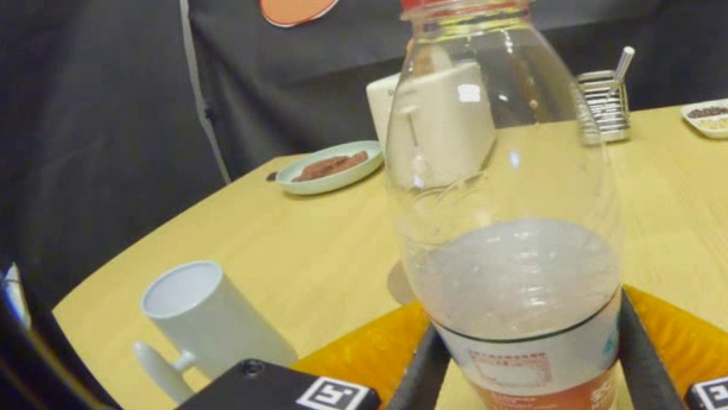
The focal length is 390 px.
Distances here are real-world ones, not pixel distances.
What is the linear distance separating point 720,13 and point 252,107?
3.872ft

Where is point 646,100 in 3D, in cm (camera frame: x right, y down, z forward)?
(51.7, -22.0, 55.9)

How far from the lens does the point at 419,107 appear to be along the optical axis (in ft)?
0.292

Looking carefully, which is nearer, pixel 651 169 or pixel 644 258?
pixel 644 258

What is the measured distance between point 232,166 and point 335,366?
1195 mm

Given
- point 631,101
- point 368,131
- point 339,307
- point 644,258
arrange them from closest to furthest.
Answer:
point 644,258 < point 339,307 < point 631,101 < point 368,131

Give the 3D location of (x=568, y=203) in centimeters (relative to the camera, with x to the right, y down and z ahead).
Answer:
(4.8, 0.1, 8.3)

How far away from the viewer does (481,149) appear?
84 millimetres

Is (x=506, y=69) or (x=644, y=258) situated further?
(x=644, y=258)

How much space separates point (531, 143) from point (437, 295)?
5.4 cm

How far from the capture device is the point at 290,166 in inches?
29.64

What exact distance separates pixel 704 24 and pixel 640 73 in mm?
180

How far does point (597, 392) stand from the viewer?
0.107 m

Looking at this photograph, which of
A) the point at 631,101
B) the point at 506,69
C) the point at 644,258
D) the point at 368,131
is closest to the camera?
the point at 506,69

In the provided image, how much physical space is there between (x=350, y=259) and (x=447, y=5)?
325 mm

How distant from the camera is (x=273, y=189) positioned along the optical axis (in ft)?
2.428

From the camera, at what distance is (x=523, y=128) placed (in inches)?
3.15

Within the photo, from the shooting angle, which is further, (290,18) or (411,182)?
(290,18)

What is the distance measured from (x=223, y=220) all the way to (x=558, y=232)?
2.126ft

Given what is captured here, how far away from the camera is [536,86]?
78mm

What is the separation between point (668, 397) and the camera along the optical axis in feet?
0.200

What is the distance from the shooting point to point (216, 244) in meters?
0.553

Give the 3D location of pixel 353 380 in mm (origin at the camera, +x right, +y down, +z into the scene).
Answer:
(-9, 57, 102)
